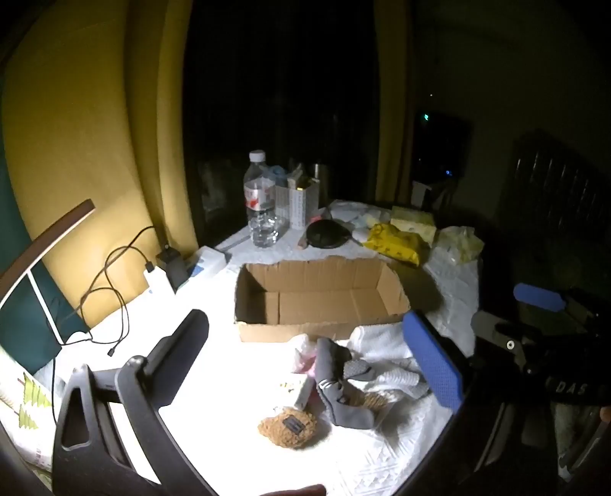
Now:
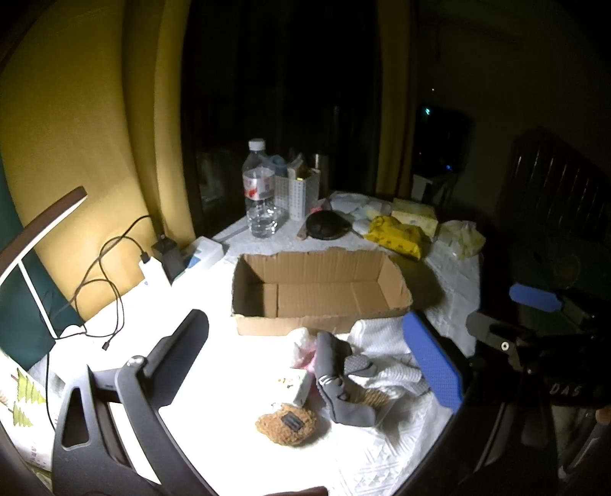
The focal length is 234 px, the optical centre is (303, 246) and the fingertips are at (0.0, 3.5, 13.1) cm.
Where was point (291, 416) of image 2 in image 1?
[292, 419]
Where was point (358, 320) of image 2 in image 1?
[357, 326]
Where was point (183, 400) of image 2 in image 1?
[185, 404]
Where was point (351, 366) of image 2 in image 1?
[350, 371]
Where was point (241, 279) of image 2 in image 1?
[243, 287]
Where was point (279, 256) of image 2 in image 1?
[280, 265]
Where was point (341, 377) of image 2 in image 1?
[340, 382]
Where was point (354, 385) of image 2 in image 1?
[354, 389]
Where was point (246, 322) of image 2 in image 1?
[248, 330]
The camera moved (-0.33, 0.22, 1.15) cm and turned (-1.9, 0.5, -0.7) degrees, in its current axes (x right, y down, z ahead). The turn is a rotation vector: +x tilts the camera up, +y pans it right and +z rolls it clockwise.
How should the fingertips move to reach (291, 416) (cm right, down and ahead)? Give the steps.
In image 1: (292, 419)
Lens distortion: too large to triangulate
Depth ≈ 21.5 cm
Right of the camera ≈ -1.3 cm
Down from the camera ≈ 19.5 cm
Offset = (right, down, depth) - fingertips = (-1.3, 19.5, 21.5) - (0.0, 3.5, 13.1) = (-1.3, 16.0, 8.4) cm
Would closing now pinch that exact spot? no
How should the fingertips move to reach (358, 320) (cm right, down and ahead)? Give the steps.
In image 1: (357, 326)
Lens distortion: small
With the camera's turn undone = (357, 326) rotated by (1.9, -0.5, 0.7) degrees = (353, 318)
Parallax in x = 353 - 358 = -5 px, too small to triangulate
Depth ≈ 31.0 cm
Right of the camera ≈ 7.7 cm
Down from the camera ≈ 10.4 cm
Offset = (right, down, depth) - fingertips = (7.7, 10.4, 31.0) - (0.0, 3.5, 13.1) = (7.7, 6.9, 17.9) cm
Would closing now pinch that exact spot? no
